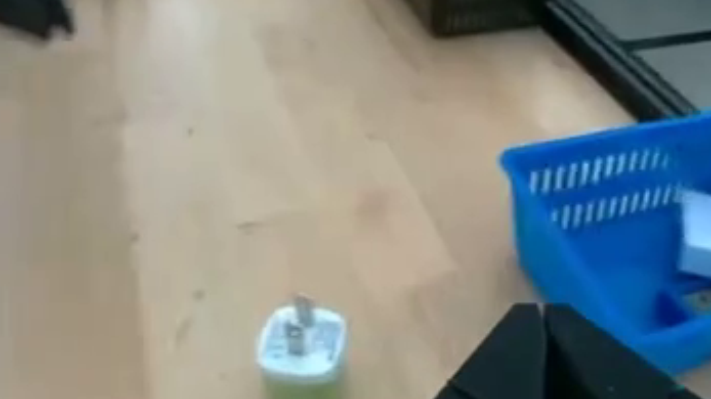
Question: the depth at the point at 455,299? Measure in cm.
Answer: It's about 30.1 cm away.

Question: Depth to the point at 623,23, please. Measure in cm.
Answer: 230.6 cm or so.

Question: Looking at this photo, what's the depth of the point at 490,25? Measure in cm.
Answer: The depth is 48.2 cm.

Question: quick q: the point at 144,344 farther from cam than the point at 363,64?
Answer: nope

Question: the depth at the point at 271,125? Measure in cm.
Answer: I'd estimate 40.2 cm.

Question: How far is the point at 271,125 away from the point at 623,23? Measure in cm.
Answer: It comes to 224.8 cm.

